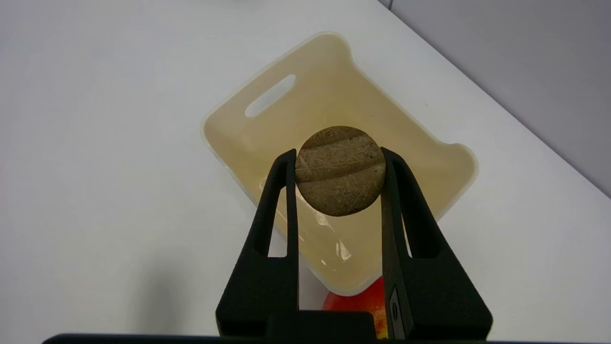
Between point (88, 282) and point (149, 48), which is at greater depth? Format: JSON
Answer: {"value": "point (149, 48)"}
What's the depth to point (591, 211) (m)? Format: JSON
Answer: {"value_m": 0.272}
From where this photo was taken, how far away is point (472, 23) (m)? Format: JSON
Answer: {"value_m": 0.275}
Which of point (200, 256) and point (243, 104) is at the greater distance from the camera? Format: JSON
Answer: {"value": "point (243, 104)"}
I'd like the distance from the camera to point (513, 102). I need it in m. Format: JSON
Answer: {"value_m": 0.290}
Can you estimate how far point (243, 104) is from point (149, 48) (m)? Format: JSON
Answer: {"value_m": 0.128}
